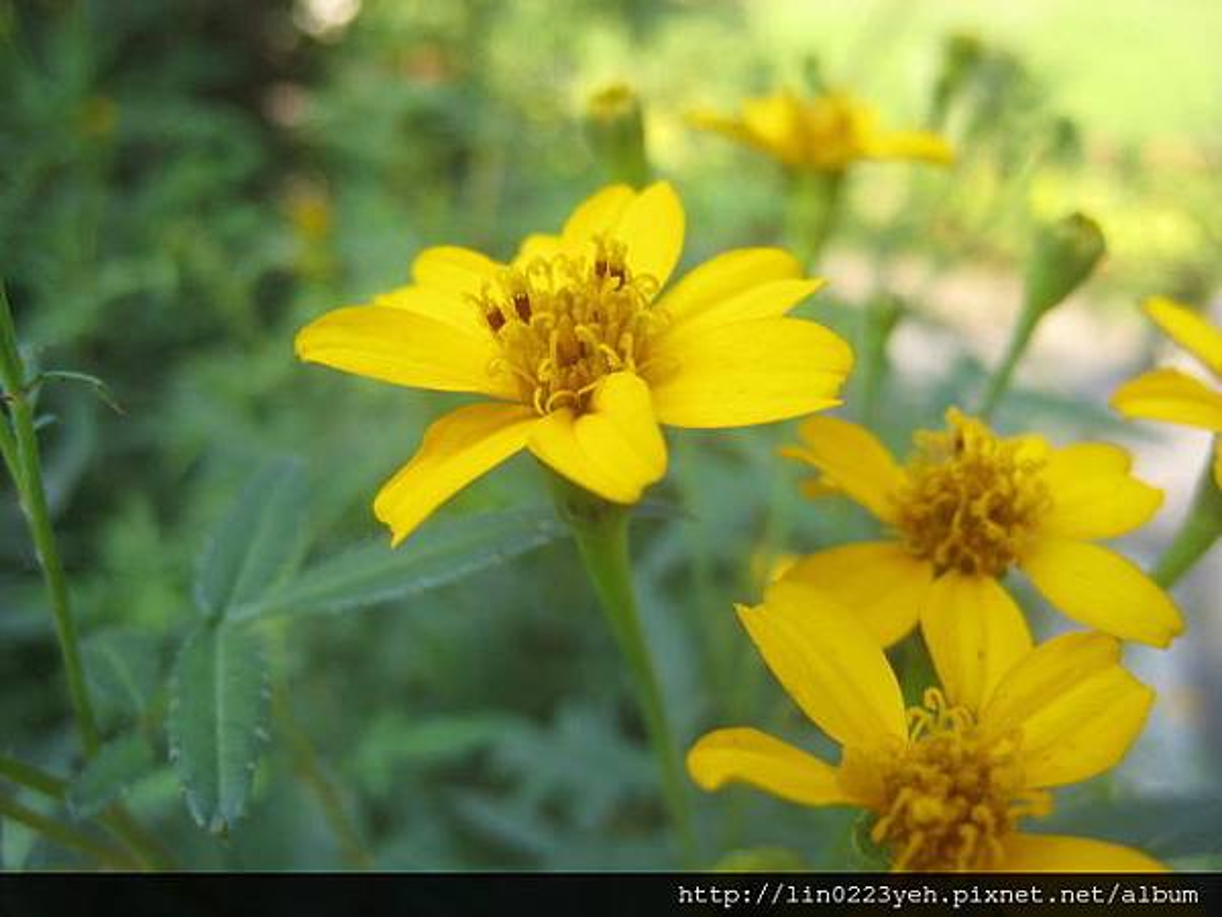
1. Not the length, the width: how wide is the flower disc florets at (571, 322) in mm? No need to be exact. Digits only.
11
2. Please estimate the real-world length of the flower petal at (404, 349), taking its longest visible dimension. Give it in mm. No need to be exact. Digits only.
13
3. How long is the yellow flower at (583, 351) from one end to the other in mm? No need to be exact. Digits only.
34
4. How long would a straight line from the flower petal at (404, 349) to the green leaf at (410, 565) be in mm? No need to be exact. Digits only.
15
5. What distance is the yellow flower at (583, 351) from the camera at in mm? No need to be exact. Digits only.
114
